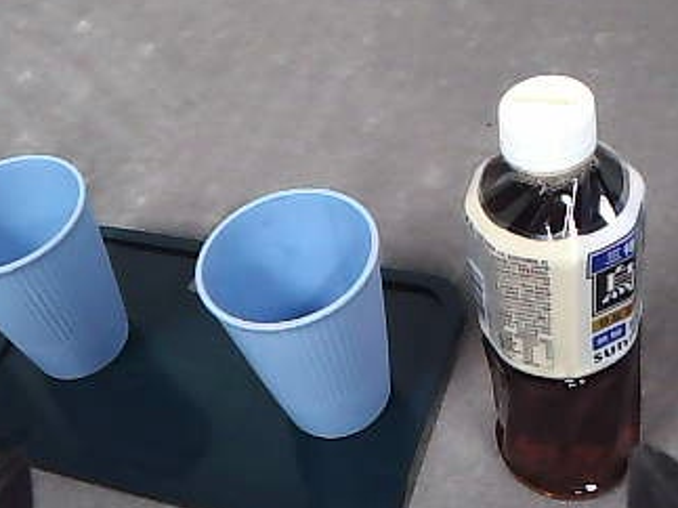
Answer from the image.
- the tray located at (164,422) depth value (m): 0.50
- point-to-point distance the spot at pixel (437,9)–the tray located at (164,422) (m): 0.37
- measured distance the spot at pixel (200,187) to the spot at pixel (311,481) (m): 0.24
